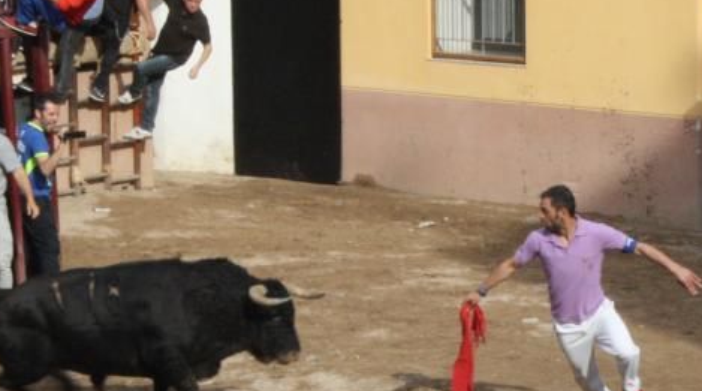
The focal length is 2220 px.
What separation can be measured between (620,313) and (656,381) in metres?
2.31

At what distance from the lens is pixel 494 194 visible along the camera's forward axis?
23.1 meters

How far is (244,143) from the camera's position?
25174mm

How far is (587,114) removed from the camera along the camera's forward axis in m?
22.2

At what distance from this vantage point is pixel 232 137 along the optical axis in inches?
994

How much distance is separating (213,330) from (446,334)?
348 cm

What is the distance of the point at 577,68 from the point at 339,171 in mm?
3435

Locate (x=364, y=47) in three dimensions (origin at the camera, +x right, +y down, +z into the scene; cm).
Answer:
(15, -161, 2418)

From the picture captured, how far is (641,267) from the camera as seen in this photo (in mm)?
19984

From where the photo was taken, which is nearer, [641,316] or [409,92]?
[641,316]

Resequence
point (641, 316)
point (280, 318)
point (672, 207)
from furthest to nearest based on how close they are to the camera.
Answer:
point (672, 207) → point (641, 316) → point (280, 318)

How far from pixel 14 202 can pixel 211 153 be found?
744 centimetres

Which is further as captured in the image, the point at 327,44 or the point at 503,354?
the point at 327,44

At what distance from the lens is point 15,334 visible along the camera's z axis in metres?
14.4

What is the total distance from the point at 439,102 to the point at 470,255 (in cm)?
333

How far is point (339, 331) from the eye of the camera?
17.5 metres

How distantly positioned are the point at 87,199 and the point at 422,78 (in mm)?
3756

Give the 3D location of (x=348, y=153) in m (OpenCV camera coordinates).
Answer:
(-0.03, -0.46, 24.43)

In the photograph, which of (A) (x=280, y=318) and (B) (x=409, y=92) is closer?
(A) (x=280, y=318)

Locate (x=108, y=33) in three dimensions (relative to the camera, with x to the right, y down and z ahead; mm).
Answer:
(-2447, -1633, 22632)

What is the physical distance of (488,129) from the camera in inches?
909

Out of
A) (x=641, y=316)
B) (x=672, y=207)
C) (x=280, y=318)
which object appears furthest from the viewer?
(x=672, y=207)

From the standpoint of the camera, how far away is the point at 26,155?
17951 mm
